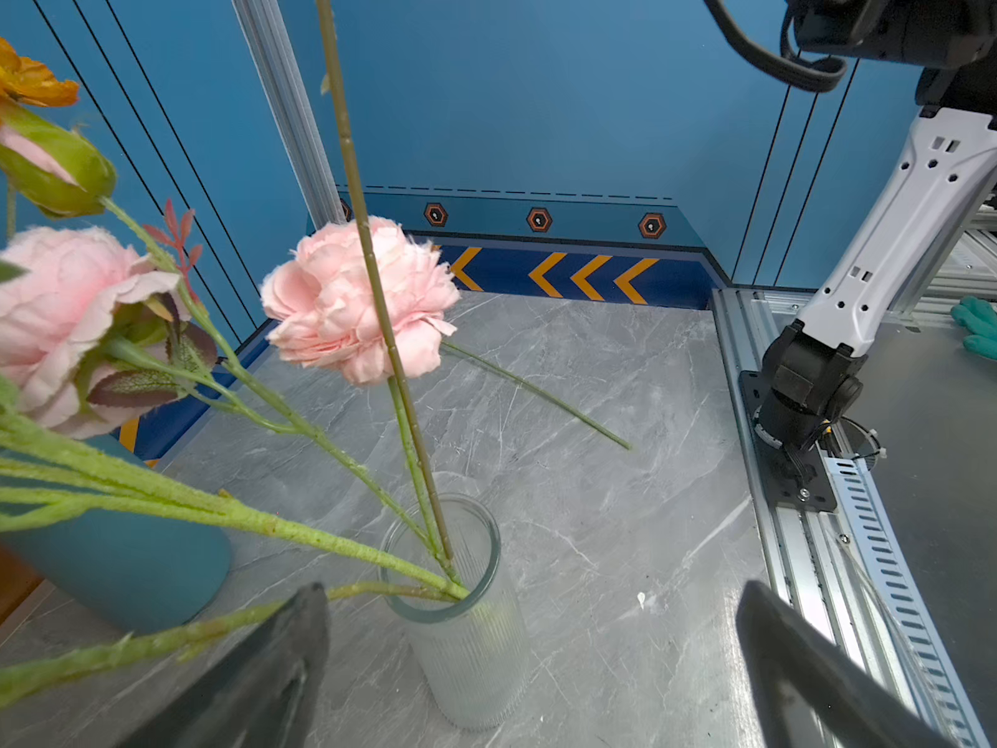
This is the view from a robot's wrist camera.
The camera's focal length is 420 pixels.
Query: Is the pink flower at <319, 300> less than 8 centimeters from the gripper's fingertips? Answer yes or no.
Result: No.
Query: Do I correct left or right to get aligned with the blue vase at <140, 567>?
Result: Left.
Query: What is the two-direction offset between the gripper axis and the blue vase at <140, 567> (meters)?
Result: Left by 0.320 meters, then down by 0.204 meters.
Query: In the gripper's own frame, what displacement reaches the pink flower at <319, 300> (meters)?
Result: Left by 0.081 meters, then up by 0.036 meters, then forward by 0.096 meters.
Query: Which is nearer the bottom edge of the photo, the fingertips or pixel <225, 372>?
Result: The fingertips.
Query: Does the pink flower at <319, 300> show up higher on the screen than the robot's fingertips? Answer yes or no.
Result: Yes.
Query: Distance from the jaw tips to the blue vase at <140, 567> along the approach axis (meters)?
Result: 0.181 meters.
